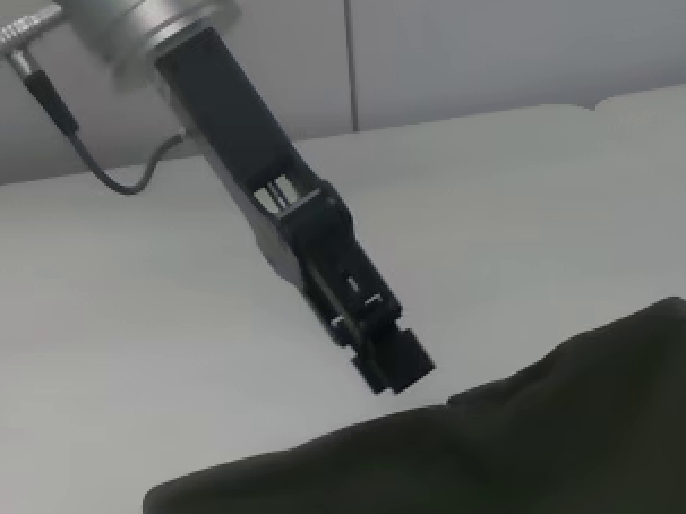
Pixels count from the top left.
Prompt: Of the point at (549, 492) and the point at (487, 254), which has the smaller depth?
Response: The point at (549, 492) is closest.

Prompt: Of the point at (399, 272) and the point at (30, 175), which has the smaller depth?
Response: The point at (399, 272) is closest.

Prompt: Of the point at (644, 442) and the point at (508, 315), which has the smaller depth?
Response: The point at (644, 442) is closest.

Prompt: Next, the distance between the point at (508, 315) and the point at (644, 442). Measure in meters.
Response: I get 0.134 meters.

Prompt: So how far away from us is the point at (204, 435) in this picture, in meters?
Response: Approximately 0.592 meters.

